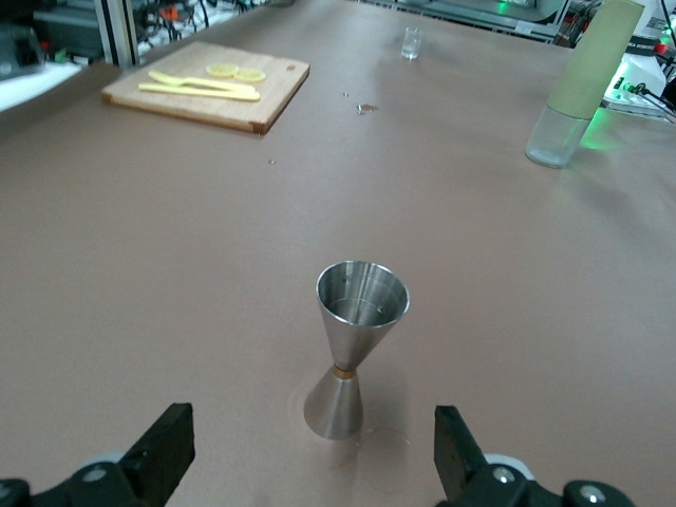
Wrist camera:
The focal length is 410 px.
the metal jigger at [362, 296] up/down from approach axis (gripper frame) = Up by 1.4 inches.
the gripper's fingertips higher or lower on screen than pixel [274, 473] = Higher.
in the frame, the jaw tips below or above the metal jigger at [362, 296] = Below.
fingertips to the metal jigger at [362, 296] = 3.2 inches.
